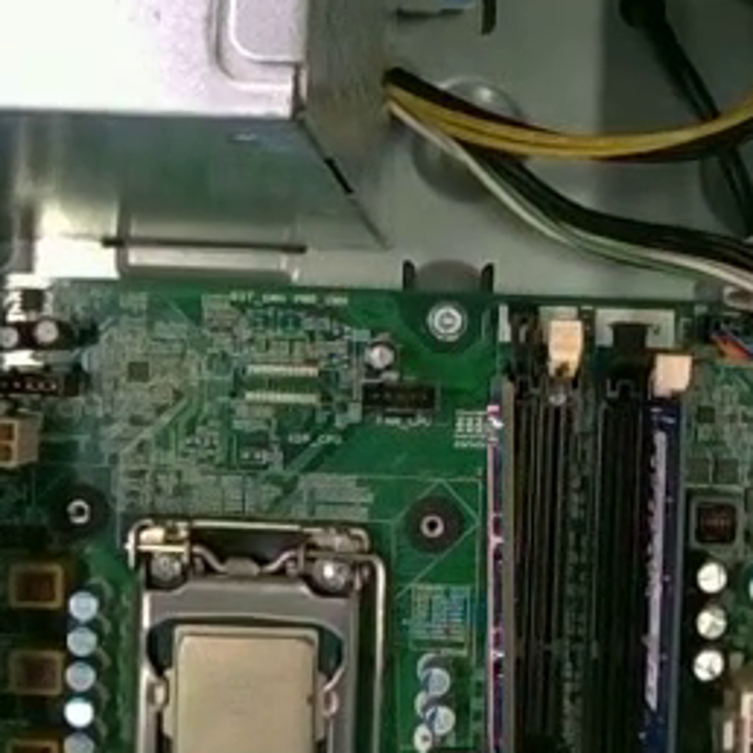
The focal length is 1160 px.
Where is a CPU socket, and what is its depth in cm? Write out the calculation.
Position in the image: (249, 710)
Edge pixels: (144, 682), (357, 682)
Size in pixels = 357 − 144 = 213 px
Actual size ≈ 4.4 cm
Distance from the camera = focal length × actual size / size in pixels = 1160 × 4.4 / 213 = 24.0 cm
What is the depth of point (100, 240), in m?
0.250
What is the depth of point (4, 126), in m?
0.114
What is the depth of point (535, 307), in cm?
24.1
